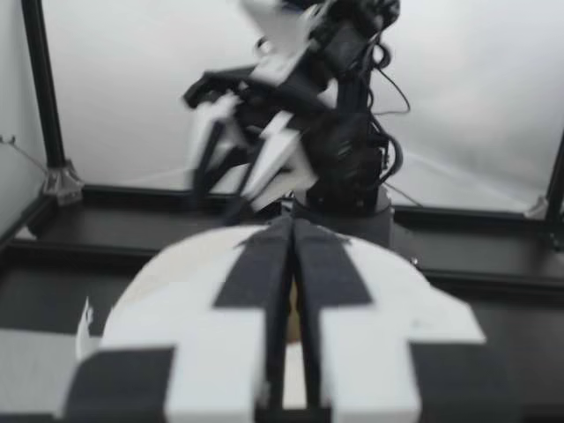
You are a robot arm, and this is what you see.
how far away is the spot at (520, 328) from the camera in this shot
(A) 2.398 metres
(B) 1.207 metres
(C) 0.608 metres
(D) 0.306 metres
C

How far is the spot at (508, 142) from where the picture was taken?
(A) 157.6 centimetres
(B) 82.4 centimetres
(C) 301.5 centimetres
B

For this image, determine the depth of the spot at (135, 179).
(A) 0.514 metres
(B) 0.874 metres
B

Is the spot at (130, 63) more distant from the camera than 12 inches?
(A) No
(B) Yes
B

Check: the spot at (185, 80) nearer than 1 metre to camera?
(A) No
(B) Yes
B

